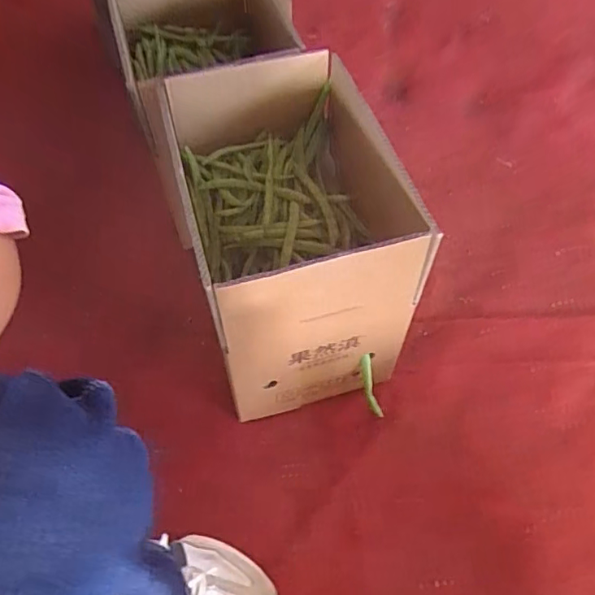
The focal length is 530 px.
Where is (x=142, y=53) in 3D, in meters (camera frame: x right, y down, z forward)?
(-0.247, -0.390, 0.842)

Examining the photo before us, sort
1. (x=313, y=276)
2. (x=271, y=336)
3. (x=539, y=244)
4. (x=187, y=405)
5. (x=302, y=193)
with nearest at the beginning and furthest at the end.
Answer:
(x=313, y=276), (x=271, y=336), (x=302, y=193), (x=187, y=405), (x=539, y=244)

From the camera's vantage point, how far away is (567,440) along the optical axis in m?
0.67

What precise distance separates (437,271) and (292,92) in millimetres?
345

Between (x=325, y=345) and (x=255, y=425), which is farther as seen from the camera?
(x=255, y=425)

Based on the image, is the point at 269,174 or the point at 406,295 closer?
the point at 406,295

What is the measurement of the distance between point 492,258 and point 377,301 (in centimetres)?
39.0

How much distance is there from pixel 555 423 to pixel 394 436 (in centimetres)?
21.2

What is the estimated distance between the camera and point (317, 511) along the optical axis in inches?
24.34

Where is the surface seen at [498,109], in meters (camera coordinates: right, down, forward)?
(0.376, -0.352, 0.985)

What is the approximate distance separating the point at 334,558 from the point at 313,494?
73mm

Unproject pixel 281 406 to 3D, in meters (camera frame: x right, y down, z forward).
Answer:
(-0.020, 0.136, 0.661)

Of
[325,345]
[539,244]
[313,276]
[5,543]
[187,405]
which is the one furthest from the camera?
[539,244]

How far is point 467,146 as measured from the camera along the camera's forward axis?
0.96 m

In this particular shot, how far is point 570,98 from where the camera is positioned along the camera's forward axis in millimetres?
1001

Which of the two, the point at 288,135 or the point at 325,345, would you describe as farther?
the point at 288,135

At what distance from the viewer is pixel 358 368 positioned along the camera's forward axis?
0.64m

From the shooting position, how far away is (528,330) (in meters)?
0.75

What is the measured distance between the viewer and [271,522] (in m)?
0.61

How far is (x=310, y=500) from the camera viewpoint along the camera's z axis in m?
0.63

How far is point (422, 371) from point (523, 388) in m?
0.14

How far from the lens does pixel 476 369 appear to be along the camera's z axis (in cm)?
71.9

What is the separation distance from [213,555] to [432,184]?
69.1 cm
